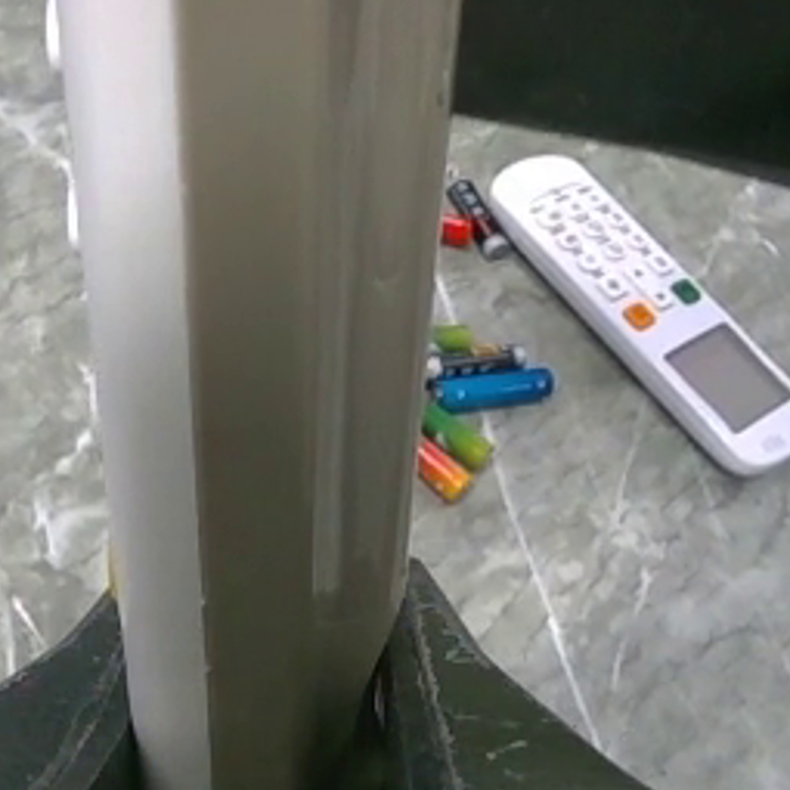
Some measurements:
Input: Down or up in the picture: which way must the wider white remote at (593, 252) go to end up at the blue battery at (484, 391)?
Output: Down
Input: If the camera stays put, does the wider white remote at (593, 252) need to go right or left to end up horizontally centred?
Output: Left
